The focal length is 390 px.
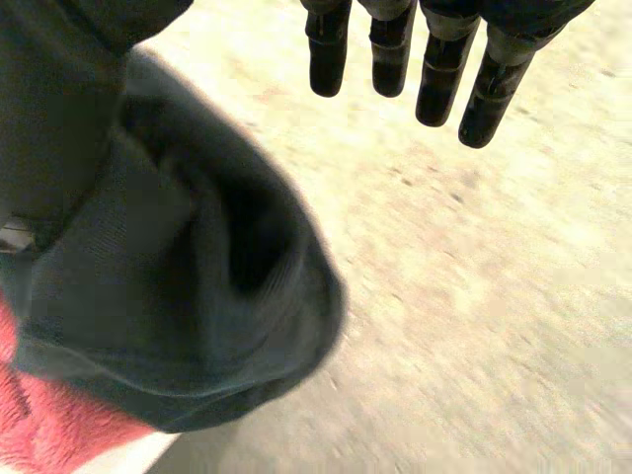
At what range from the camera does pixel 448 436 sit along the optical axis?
590mm

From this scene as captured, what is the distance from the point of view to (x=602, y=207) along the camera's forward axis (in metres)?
0.514

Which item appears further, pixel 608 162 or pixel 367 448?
pixel 367 448

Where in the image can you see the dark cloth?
(178, 295)

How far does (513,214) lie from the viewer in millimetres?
538

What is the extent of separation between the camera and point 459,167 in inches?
21.52

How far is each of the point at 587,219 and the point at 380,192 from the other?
0.278 m

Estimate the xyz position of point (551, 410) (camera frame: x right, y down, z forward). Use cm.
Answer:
(34.3, 25.4, 55.4)

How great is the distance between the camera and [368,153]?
571 mm

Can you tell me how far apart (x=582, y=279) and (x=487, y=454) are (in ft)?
0.966

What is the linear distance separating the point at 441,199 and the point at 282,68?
30.6 centimetres

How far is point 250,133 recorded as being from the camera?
608 millimetres

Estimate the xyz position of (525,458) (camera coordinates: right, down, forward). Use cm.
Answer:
(31.5, 33.2, 56.9)

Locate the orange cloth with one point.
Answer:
[50, 434]

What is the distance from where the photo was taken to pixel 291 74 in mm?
583

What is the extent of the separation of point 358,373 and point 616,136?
0.486m

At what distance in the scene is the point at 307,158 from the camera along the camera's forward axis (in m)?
0.591
